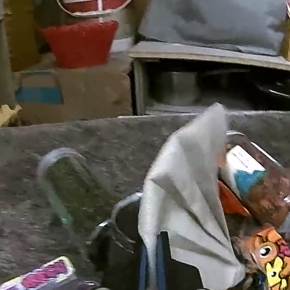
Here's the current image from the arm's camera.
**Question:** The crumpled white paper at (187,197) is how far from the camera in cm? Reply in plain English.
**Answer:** From the lens, the crumpled white paper at (187,197) is about 13.0 cm away.

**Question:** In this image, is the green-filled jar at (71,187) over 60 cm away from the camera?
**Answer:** no

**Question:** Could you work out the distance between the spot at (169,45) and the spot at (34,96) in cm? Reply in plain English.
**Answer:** The distance separating the spot at (169,45) and the spot at (34,96) is roughly 45.8 cm.

